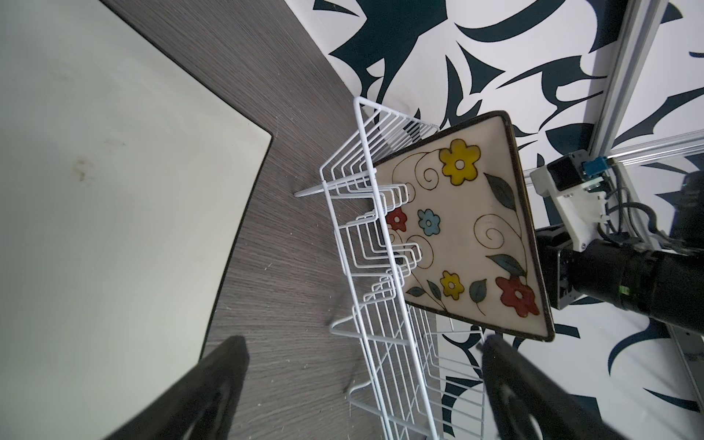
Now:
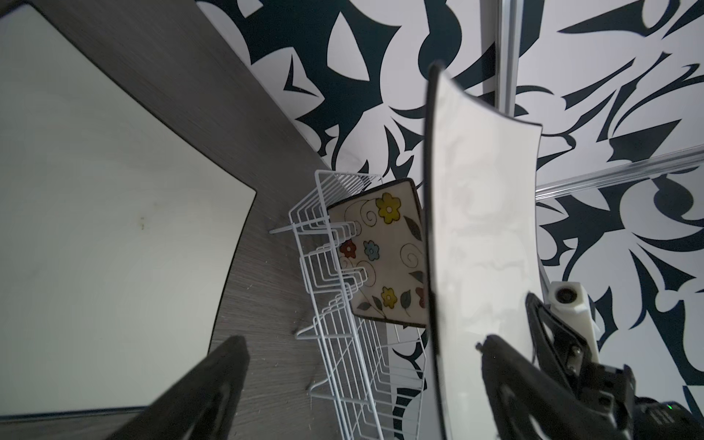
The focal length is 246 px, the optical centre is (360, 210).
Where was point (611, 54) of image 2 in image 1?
out of view
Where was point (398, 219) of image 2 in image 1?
[474, 178]
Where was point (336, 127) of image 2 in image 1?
[381, 62]
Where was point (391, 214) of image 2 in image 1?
[462, 172]
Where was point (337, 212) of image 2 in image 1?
[383, 171]
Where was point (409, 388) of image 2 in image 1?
[463, 378]
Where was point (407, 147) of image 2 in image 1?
[474, 89]
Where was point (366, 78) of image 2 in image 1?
out of view
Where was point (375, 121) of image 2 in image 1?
[434, 49]
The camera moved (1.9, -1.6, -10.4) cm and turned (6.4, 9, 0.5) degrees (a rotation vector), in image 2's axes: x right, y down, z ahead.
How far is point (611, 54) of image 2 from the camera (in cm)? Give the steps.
Same point in image 1: out of view, so can't triangulate
Depth by eye ≈ 44.3 cm
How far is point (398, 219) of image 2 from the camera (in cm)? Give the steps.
Same point in image 1: (474, 178)
Lens distortion: small
Corrected for the turn = (474, 178) rotated by (-6.4, -9, -0.5) degrees = (429, 206)
Parallax in x = 429 - 398 = 31 px
Pixels from centre = 429 - 360 = 69 px
Depth = (focal length · move right - pixels from centre · move ahead) / parallax = (246 · 1.9 - 69 · (-10.4)) / 31 = (467.4 - (-717.6)) / 31 = 1185 / 31 = 38.2 cm
